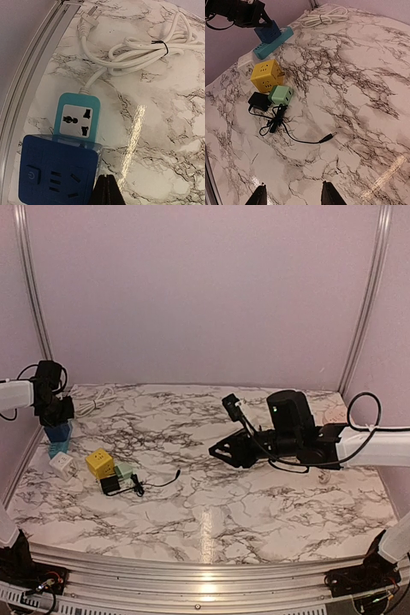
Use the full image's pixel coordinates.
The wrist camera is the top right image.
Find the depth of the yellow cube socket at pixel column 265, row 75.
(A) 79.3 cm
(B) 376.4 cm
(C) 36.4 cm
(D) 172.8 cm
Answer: (C)
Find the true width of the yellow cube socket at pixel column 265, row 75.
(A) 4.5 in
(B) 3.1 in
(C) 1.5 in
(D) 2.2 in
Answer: (B)
